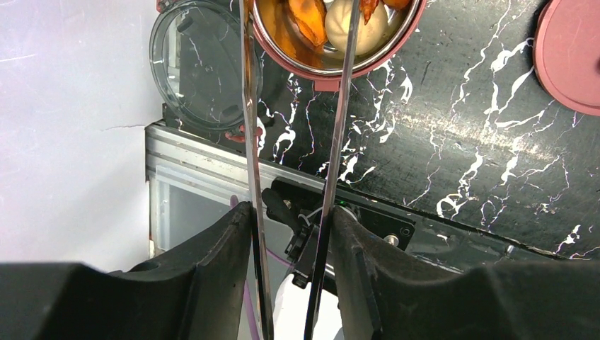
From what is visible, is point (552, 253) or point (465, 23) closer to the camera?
point (465, 23)

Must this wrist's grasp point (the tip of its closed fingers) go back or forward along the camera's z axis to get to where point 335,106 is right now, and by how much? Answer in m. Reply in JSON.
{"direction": "forward", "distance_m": 0.211}

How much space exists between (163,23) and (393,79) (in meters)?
0.260

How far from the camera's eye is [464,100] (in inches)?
12.55

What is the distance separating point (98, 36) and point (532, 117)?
462 millimetres

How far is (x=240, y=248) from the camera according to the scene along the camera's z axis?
0.382 feet

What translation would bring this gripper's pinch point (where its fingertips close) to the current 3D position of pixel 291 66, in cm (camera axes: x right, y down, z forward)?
(0.0, -10.9, 11.3)

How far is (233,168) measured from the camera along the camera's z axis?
0.444 meters

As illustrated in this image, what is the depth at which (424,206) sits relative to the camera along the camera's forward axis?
0.382 m

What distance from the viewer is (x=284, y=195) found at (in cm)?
43.7

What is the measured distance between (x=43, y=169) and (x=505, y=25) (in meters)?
0.479

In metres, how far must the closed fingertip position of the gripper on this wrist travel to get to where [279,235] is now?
0.333

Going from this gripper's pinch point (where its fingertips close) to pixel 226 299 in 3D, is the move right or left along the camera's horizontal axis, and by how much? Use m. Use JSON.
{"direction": "left", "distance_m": 0.018}

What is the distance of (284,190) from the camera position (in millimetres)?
435

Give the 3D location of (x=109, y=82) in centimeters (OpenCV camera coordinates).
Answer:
(-21.9, -10.7, 35.9)

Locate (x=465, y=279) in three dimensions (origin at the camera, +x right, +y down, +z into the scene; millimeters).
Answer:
(21, 13, 37)

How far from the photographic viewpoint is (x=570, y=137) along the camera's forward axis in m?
0.305

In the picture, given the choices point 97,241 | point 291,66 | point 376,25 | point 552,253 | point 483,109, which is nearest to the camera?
point 291,66

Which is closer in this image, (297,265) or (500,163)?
(297,265)

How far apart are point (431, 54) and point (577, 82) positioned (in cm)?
13.2

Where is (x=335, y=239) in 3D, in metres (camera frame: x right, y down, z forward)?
(0.016, 0.026, 0.119)

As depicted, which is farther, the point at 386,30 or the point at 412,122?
the point at 412,122

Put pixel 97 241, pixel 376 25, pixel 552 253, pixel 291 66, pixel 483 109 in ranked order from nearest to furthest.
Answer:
pixel 291 66
pixel 376 25
pixel 483 109
pixel 552 253
pixel 97 241

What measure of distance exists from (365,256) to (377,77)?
0.290m

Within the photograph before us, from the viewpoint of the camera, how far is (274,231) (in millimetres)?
473

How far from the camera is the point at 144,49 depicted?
395 mm

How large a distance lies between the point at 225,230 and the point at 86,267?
0.070 meters
